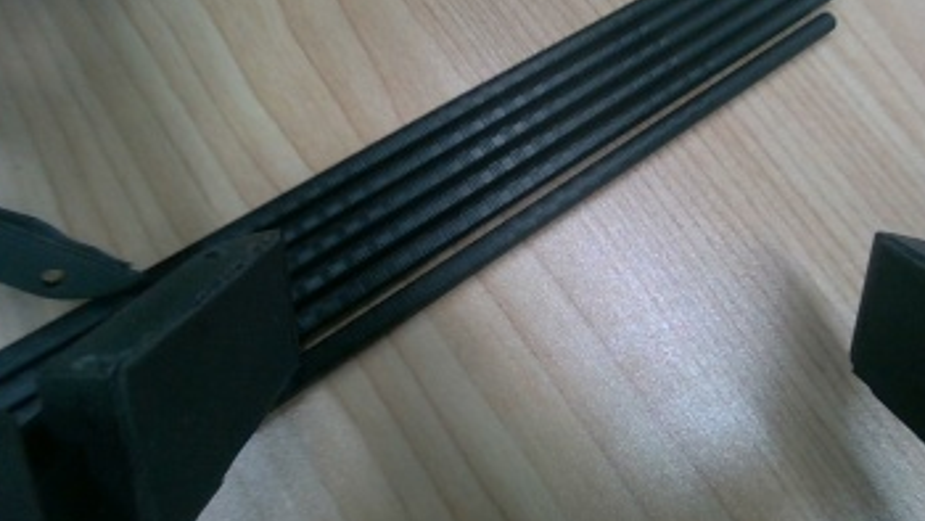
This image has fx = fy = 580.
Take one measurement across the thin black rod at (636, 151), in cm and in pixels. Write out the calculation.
Physical span ~ 12.7 cm
Edge pixels: (300, 372), (833, 23)
Span in pixels = sqrt((833 - 300)**2 + (372 - 23)**2) = 637 px
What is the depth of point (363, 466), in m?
0.095
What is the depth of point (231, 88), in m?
0.122
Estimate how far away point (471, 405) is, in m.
0.098
